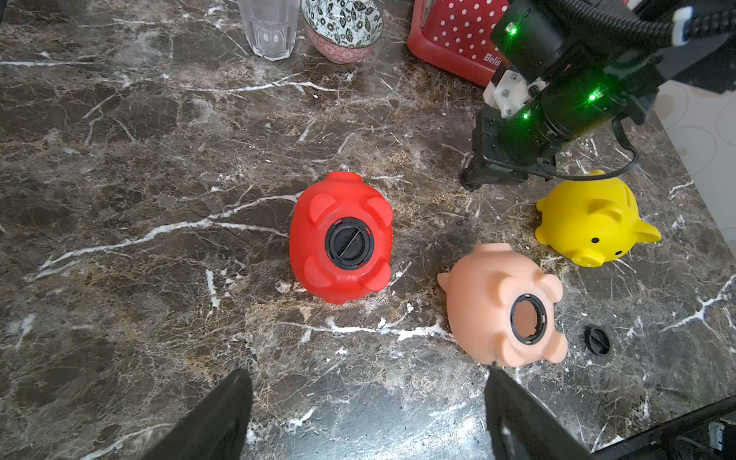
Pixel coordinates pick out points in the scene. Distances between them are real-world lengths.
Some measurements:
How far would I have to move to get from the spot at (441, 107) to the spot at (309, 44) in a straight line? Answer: Roughly 9.0 inches.
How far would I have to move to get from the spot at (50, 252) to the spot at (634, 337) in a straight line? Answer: Roughly 28.5 inches.
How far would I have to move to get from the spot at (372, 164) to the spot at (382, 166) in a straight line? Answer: Roughly 0.6 inches.
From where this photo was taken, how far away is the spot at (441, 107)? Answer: Roughly 17.9 inches.
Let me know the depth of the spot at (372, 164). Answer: Roughly 15.3 inches.
